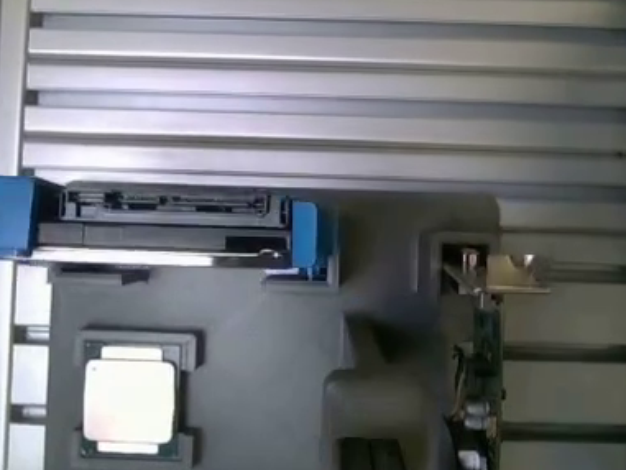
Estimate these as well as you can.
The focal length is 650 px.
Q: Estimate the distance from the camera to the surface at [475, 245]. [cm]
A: 28.3 centimetres
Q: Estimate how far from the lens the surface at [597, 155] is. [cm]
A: 32.2 centimetres
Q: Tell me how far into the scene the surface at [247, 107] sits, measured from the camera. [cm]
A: 32.7 centimetres
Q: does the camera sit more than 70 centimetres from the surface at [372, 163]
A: No
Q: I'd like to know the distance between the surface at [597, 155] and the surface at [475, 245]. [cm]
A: 9.3 centimetres
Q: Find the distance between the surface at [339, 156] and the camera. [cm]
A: 32.5 centimetres
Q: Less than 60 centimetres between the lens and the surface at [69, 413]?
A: Yes
